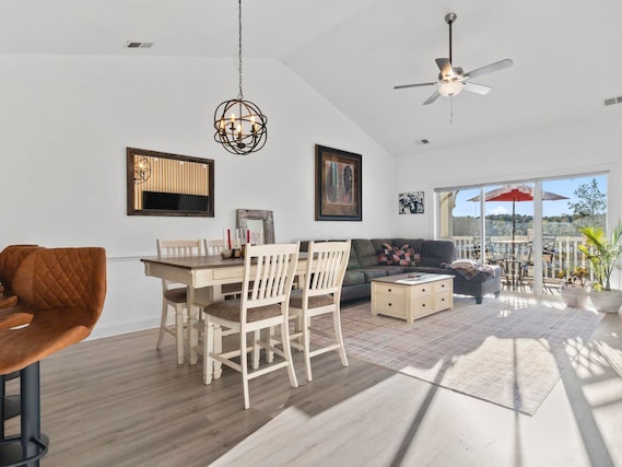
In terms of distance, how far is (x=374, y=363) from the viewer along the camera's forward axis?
293 cm

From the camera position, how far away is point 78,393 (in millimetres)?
2501

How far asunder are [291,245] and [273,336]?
1.08 metres

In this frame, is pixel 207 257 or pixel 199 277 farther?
pixel 207 257

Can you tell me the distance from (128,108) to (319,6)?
92.1 inches

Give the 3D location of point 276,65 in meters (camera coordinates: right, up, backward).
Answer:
(-0.51, 2.48, -5.35)

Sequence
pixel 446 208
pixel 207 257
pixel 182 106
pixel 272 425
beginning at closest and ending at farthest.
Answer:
pixel 272 425, pixel 207 257, pixel 182 106, pixel 446 208

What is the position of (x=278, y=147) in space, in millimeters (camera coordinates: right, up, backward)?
(-481, 1285, -5407)

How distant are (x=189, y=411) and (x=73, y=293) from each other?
1.12 meters

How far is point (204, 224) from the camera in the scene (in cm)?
459

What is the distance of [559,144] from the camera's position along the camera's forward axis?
529cm

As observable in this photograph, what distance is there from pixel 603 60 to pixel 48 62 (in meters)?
5.83

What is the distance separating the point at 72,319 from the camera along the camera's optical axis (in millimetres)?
1407

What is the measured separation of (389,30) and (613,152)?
351cm

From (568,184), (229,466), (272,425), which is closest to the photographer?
(229,466)

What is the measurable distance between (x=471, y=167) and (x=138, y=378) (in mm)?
5872

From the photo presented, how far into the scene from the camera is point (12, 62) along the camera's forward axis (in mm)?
3368

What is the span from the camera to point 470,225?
6.49m

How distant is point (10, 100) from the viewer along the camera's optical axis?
11.0 ft

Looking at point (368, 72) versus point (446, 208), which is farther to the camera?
point (446, 208)

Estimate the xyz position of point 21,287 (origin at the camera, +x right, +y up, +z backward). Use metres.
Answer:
(-1.26, -0.23, -1.62)

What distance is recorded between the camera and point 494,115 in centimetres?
536

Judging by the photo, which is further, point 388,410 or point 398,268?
point 398,268
